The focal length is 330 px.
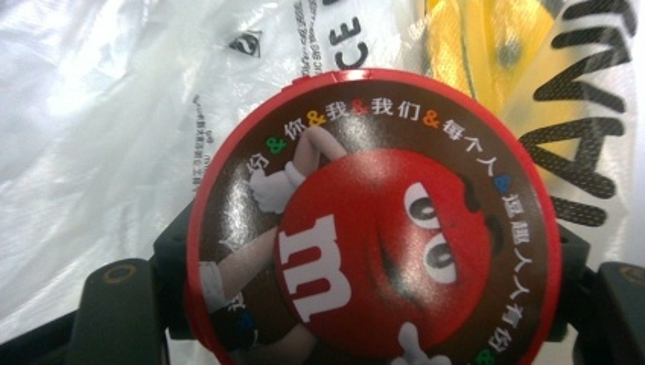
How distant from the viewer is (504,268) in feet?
0.172

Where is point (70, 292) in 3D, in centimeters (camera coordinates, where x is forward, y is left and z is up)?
(10.0, 7.7, -3.4)

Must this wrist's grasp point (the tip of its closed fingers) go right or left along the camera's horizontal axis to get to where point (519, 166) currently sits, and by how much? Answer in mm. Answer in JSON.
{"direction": "right", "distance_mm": 23}

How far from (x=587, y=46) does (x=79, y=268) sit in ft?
0.553

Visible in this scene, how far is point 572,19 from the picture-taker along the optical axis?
104 mm

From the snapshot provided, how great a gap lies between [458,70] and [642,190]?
0.094 m

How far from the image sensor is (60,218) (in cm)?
9.6

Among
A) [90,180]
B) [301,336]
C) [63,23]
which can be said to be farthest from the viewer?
[63,23]

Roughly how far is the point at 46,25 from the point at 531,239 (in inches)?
6.74

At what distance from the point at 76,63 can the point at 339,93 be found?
0.434 feet

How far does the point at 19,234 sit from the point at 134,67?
0.058 metres

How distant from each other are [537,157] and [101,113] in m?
0.132

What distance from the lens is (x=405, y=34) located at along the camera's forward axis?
0.460ft

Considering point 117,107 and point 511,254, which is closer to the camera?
point 511,254

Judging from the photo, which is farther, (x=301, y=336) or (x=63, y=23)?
(x=63, y=23)

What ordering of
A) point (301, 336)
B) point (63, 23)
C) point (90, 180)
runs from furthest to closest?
point (63, 23), point (90, 180), point (301, 336)

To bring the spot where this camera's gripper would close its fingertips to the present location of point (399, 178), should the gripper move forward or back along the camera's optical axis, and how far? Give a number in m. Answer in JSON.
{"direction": "back", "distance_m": 0.059}

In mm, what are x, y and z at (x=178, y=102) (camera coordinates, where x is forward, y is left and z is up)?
(136, 59, 33)

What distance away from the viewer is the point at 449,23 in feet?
0.437

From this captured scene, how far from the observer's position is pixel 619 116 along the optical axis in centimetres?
9.3

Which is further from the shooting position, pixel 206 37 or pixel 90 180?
pixel 206 37

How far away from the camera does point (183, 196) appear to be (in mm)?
134

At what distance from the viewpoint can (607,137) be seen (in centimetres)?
9.2

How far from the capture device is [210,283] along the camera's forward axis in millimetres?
51

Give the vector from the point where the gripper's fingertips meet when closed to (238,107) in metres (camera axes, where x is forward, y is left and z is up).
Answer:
(0.025, 0.044, 0.038)

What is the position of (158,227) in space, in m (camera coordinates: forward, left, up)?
(0.131, 0.065, -0.018)

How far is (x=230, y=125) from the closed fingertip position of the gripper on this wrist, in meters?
0.061
